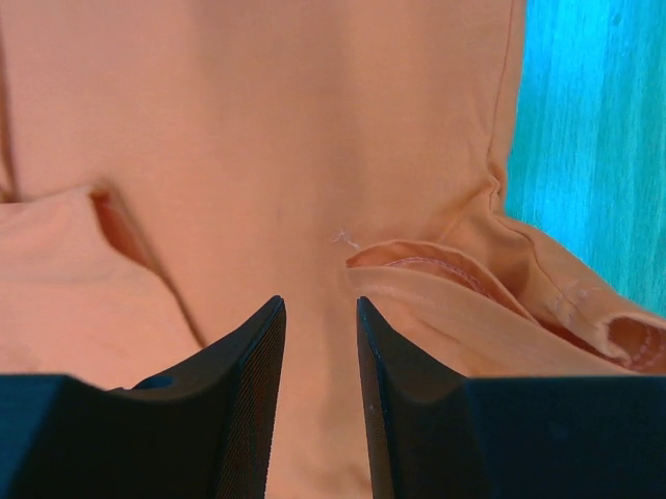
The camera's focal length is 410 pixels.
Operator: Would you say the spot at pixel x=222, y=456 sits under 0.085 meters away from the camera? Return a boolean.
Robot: true
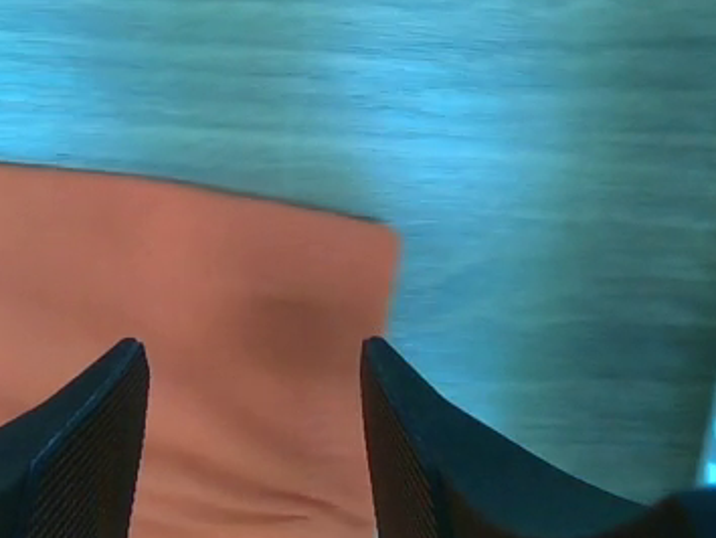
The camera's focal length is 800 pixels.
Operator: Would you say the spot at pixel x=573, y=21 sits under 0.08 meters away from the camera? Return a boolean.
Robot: false
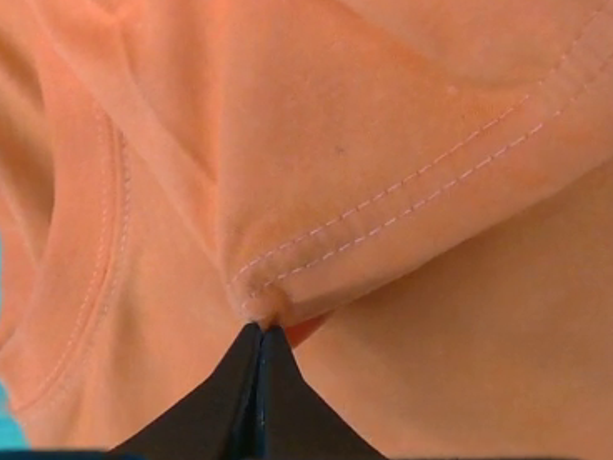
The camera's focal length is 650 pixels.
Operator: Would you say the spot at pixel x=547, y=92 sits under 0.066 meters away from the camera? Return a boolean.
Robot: false
